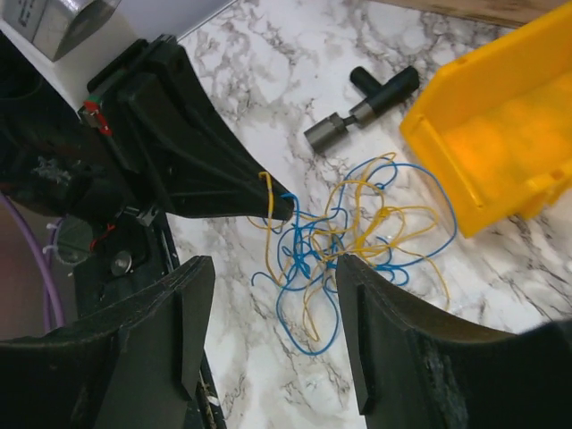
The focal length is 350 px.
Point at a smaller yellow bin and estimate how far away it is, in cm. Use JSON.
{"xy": [489, 124], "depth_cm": 32.2}
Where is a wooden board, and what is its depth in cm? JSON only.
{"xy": [521, 15], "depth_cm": 33.9}
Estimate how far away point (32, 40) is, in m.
0.151
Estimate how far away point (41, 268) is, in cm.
32.3
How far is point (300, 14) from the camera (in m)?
0.467
